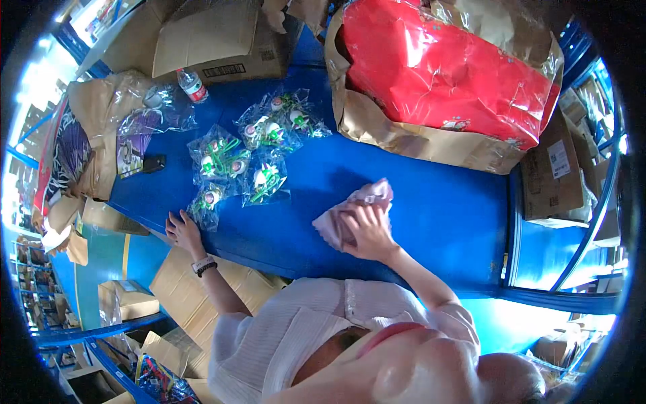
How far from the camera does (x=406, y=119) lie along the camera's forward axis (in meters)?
0.318

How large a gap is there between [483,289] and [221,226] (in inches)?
28.42

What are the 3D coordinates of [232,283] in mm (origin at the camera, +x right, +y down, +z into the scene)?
(-303, 292, 644)

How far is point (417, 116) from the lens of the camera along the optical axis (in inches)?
12.21

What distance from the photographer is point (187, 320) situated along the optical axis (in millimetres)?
656

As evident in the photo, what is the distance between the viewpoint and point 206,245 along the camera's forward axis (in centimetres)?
44.9

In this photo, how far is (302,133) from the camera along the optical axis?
0.491m

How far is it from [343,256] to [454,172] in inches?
14.47

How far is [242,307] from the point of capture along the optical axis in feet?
1.252

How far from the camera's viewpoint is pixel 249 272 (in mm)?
728

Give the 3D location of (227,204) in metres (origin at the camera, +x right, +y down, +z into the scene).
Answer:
(-0.217, 0.009, 0.460)

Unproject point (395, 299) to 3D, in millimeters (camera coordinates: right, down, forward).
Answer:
(112, 144, 264)

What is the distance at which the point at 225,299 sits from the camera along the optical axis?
0.371 meters

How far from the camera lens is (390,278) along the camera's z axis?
395 millimetres
